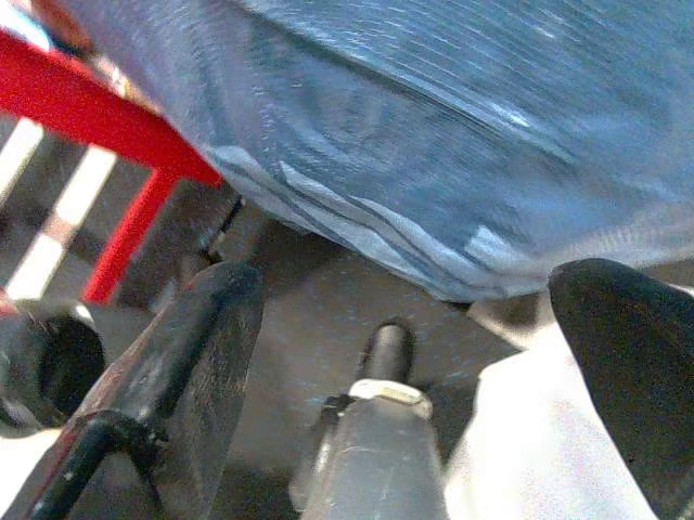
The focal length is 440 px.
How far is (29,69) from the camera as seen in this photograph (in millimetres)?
370

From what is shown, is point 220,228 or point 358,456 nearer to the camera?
point 358,456

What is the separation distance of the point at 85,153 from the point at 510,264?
0.705m

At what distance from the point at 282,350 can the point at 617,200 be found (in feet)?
1.855

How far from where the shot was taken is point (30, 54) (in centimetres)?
36.5

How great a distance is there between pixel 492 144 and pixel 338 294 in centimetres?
51.4

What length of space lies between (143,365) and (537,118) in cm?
13.0

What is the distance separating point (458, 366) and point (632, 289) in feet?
1.979

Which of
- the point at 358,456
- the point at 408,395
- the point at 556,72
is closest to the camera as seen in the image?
the point at 556,72

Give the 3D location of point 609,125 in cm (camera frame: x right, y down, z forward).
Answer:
(7.7, -3.8, 12.7)

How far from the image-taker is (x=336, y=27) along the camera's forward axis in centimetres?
13.7

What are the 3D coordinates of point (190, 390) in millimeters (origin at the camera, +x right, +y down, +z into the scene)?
(-22, 19, 61)

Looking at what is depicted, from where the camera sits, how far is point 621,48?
105 millimetres

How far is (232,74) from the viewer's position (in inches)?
8.33

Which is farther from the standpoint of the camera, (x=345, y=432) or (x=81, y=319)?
(x=81, y=319)

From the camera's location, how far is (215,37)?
189 millimetres

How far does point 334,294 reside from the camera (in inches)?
26.00

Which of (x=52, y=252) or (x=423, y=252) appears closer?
(x=423, y=252)

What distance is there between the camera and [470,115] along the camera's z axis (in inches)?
5.88

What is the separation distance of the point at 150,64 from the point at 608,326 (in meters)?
0.272

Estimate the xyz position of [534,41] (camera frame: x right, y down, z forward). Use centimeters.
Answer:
(5.0, -5.7, 11.6)

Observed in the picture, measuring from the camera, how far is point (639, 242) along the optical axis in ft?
0.659

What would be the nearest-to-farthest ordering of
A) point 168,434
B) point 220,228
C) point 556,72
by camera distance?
point 168,434 < point 556,72 < point 220,228
